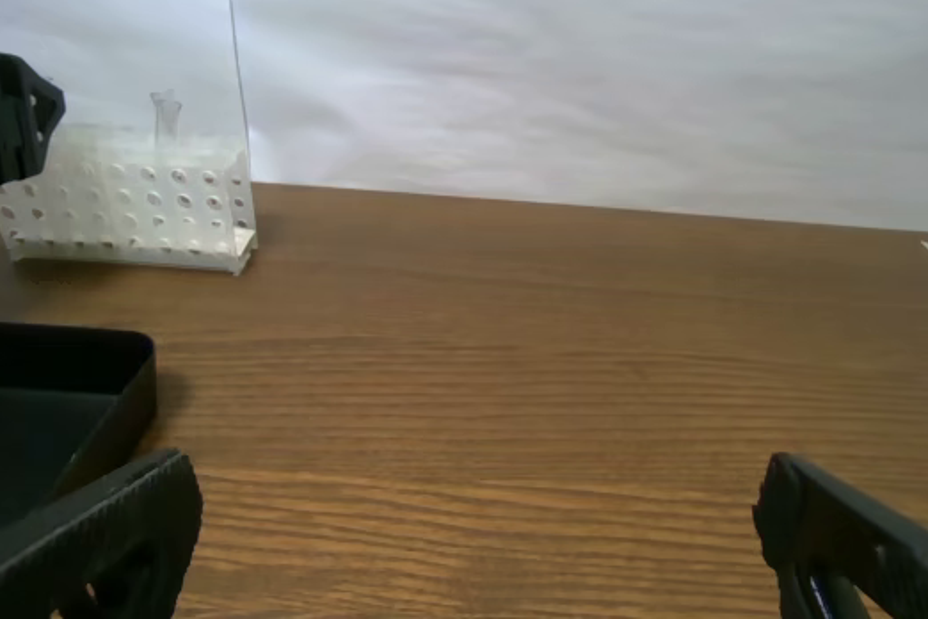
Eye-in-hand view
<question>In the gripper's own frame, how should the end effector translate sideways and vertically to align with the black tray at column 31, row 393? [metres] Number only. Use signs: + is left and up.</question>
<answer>[0.263, -0.131]</answer>
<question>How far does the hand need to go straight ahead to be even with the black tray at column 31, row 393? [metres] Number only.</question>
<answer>0.192</answer>
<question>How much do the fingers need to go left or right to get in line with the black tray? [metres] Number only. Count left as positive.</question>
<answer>0.263</answer>
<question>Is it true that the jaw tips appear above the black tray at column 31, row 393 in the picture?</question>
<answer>no</answer>
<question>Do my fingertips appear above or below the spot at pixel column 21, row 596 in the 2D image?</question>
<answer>above</answer>
